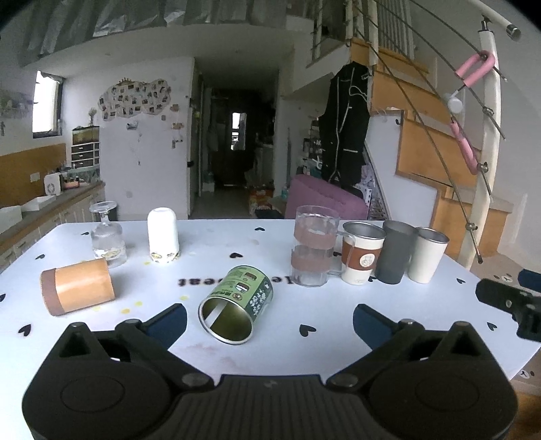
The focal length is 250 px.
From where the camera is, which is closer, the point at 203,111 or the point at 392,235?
the point at 392,235

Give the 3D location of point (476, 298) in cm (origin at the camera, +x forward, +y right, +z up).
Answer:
(40.5, 45.1, -11.3)

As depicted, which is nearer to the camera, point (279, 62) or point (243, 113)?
point (279, 62)

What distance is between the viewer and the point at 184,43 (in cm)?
170.4

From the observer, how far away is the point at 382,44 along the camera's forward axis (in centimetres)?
128.7

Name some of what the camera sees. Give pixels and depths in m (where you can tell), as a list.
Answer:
- upside-down white cup (163, 235): 0.457 m
- white table (338, 314): 0.370 m
- white metal cup (426, 254): 0.432 m
- upside-down glass (108, 237)
- grey cup (395, 252): 0.430 m
- green tin cup (236, 301): 0.274 m

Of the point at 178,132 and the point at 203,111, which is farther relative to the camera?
the point at 203,111

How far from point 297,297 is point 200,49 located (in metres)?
2.694

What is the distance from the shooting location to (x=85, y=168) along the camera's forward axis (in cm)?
221.1

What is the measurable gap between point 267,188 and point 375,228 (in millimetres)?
2780

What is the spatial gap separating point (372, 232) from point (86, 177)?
2.962 meters

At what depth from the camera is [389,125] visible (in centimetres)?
83.1

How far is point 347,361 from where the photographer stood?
11.16 inches

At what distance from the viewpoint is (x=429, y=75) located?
1071 millimetres

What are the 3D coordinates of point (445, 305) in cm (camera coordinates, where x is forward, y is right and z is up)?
(39.0, 33.7, -11.1)

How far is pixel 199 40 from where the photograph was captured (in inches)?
66.42

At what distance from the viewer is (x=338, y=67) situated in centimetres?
114.0

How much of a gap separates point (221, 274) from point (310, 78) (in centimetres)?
176.5
